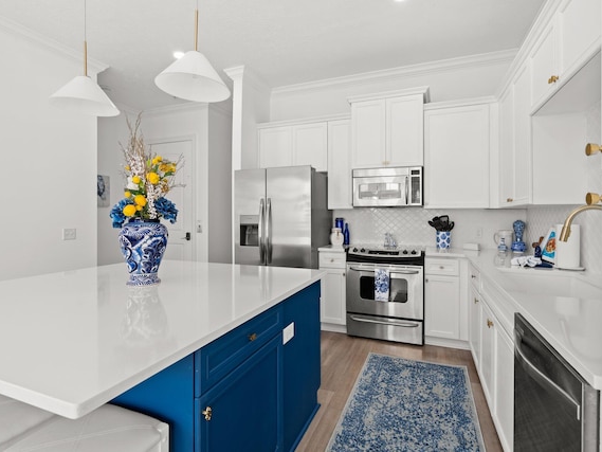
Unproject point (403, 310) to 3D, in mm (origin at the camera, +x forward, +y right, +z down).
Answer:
(3295, 1008, 830)

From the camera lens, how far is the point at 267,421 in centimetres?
148

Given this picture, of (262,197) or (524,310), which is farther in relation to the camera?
(262,197)

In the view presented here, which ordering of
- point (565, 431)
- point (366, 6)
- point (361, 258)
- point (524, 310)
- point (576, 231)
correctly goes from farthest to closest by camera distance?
point (361, 258) > point (366, 6) > point (576, 231) > point (524, 310) > point (565, 431)

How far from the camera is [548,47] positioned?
5.97 feet

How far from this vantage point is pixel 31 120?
124 inches

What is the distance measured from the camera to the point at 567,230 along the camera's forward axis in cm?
100

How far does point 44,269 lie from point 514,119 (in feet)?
14.1

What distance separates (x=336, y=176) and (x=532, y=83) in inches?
80.6

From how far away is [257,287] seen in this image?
168cm

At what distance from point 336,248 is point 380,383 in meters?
1.51

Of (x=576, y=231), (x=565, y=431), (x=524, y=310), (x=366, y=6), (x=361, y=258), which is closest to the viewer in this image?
(x=565, y=431)

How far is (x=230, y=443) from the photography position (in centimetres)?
121

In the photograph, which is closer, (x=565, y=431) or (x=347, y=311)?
(x=565, y=431)

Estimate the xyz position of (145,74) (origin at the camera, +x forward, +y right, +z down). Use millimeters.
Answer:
(4040, -1822, -1776)

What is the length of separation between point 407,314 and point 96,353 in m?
2.91

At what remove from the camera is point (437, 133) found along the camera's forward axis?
3.39 metres

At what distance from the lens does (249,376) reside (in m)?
1.35

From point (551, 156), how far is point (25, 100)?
4.24 m

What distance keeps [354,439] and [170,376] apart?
1302 millimetres

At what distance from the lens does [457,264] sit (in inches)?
124

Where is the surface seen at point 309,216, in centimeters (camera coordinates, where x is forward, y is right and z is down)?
(345, 9, -10)
